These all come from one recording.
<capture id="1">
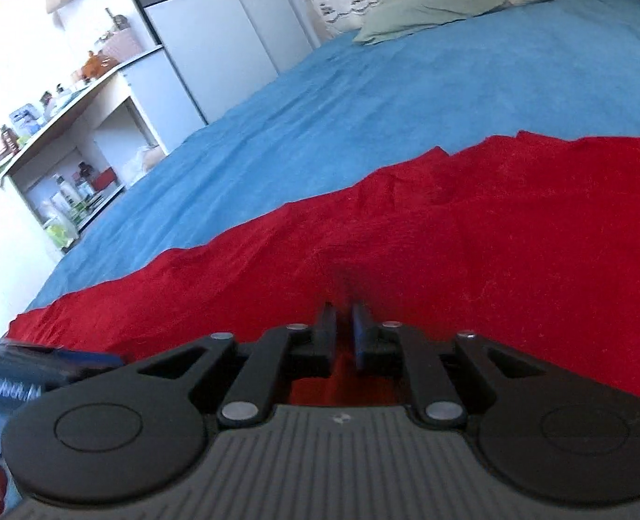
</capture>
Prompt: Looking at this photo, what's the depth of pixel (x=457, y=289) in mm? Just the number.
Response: 127

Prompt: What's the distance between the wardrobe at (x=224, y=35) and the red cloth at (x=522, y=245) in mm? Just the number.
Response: 1622

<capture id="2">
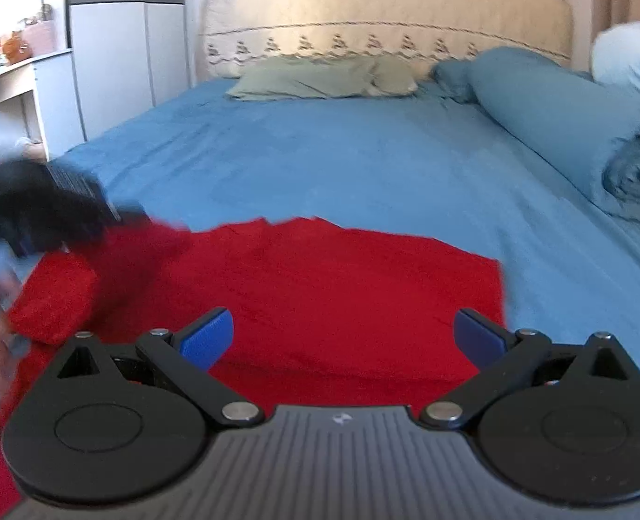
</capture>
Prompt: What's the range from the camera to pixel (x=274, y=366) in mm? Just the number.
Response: 244

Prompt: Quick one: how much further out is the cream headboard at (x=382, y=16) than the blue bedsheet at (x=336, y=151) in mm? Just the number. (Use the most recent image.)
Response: 592

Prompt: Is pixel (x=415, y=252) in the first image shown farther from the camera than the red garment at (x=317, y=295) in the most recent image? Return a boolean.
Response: False

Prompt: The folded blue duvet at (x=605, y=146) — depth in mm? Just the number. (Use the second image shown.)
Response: 385

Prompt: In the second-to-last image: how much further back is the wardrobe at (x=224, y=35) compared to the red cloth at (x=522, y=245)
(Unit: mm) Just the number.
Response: 1164

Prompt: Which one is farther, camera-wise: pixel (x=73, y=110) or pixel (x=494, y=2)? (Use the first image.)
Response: pixel (x=73, y=110)

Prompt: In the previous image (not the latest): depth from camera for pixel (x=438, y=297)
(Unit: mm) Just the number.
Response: 129

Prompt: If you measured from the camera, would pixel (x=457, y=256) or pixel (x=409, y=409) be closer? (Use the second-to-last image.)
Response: pixel (x=409, y=409)

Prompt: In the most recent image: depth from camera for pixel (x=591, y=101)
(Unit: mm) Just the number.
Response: 416

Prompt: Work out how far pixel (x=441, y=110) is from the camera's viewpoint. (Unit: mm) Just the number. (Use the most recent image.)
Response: 915

